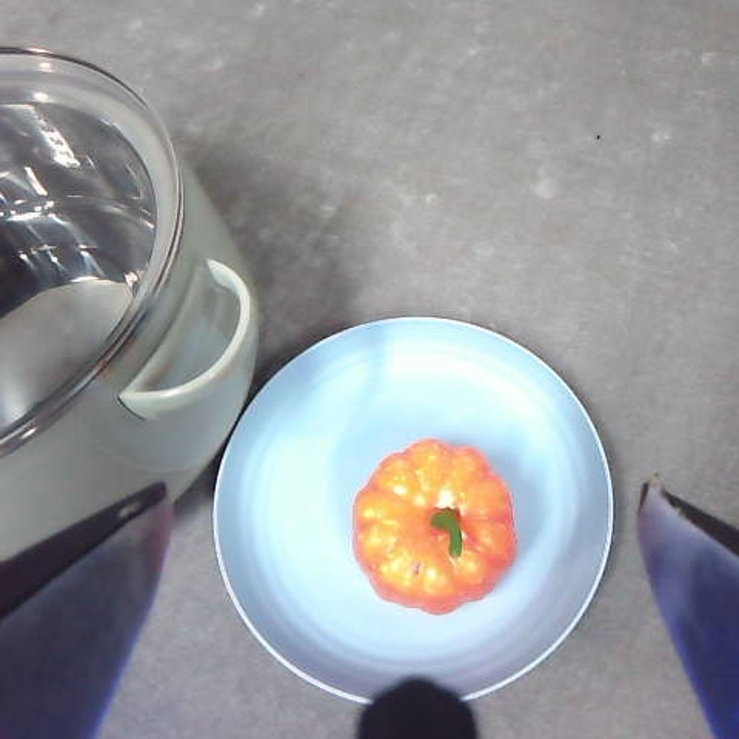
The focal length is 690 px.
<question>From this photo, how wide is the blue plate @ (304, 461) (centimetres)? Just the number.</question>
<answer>20.2</answer>
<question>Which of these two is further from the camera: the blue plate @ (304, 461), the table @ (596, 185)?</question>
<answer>table</answer>
